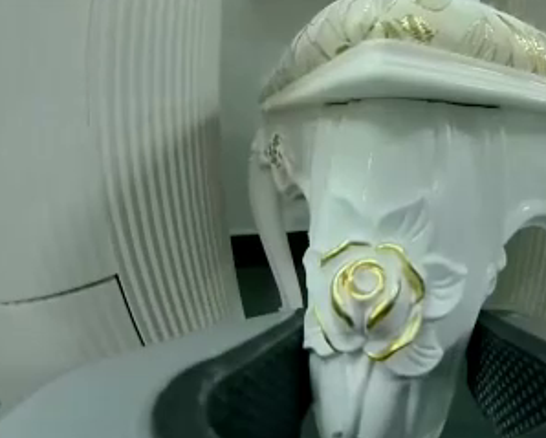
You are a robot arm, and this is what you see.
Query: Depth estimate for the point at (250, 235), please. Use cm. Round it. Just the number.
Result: 77
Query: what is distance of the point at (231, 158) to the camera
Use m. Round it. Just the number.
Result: 0.70
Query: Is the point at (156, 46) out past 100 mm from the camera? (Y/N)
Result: Y
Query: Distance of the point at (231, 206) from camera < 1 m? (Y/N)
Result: Y
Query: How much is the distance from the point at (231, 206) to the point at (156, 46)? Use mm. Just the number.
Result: 528
